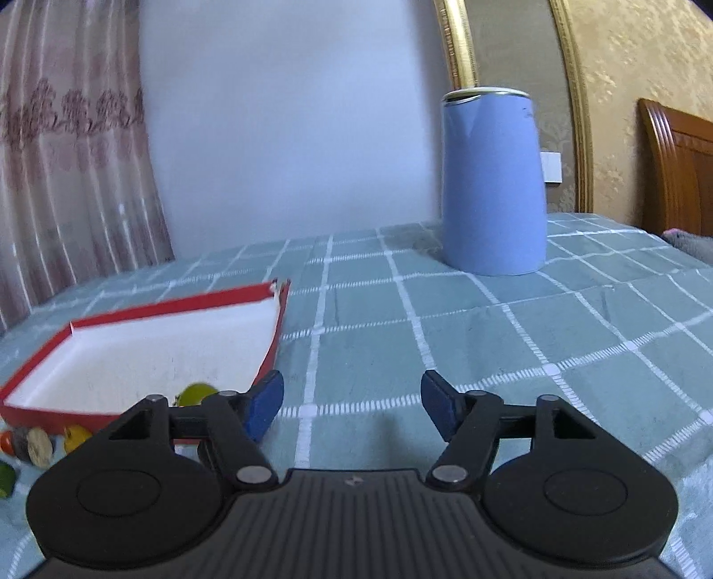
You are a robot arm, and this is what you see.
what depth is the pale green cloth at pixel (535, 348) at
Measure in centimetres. 23.6 centimetres.
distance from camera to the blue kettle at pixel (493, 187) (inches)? 13.5 inches.
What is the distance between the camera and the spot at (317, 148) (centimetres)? 101.8 centimetres.
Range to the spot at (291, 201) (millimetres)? 1117 millimetres.
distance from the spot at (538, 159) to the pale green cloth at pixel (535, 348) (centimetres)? 24.5 centimetres.
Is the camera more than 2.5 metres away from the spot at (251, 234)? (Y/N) N.
